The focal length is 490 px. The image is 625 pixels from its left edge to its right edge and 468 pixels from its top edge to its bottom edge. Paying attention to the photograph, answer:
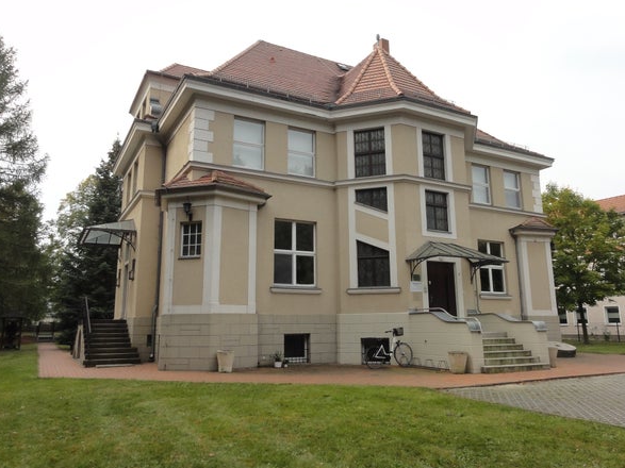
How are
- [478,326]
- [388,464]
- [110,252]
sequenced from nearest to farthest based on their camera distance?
1. [388,464]
2. [478,326]
3. [110,252]

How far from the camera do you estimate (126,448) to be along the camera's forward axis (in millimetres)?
5589

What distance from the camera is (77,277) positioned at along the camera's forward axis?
24.3 meters

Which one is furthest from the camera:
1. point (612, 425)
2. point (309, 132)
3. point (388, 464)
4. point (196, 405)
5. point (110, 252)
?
point (110, 252)

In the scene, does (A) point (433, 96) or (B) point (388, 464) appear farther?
(A) point (433, 96)

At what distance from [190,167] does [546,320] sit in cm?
1408

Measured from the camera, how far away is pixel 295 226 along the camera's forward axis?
1472cm

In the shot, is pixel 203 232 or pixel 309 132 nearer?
pixel 203 232

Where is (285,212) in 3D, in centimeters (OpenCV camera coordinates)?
(-79, -65, 1454)

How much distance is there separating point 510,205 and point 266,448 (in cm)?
1714

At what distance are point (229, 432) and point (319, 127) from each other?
37.0 ft

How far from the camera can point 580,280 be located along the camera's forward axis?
2566 cm

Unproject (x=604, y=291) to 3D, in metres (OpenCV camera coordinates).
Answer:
(14.96, 2.96, 25.43)

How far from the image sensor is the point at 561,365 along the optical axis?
14015 millimetres

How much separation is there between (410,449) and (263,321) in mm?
8335

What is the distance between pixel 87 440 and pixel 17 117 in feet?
81.2

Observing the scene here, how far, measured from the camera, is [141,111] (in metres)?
20.9

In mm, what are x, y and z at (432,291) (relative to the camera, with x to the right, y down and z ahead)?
(3674, 1766, 15103)

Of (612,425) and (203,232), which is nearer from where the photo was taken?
(612,425)

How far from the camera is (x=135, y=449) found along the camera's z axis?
18.2 feet

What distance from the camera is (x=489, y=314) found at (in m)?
14.8

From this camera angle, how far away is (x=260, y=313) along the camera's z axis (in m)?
13.4

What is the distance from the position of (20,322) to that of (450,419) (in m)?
22.0
